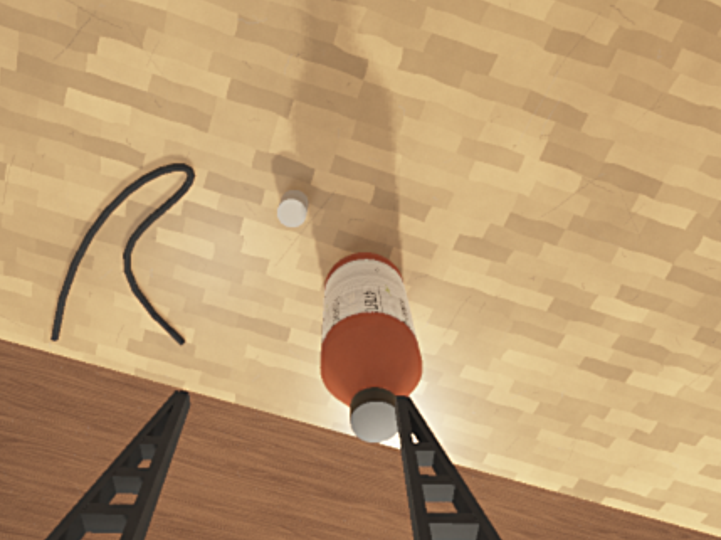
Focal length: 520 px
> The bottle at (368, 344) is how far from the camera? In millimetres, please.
About 327mm
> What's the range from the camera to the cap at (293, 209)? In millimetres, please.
About 393mm
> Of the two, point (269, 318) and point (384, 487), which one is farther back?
Point (384, 487)
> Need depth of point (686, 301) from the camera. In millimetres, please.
About 470mm
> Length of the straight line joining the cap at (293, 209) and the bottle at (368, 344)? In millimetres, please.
About 128mm
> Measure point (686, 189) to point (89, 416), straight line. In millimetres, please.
About 1769mm
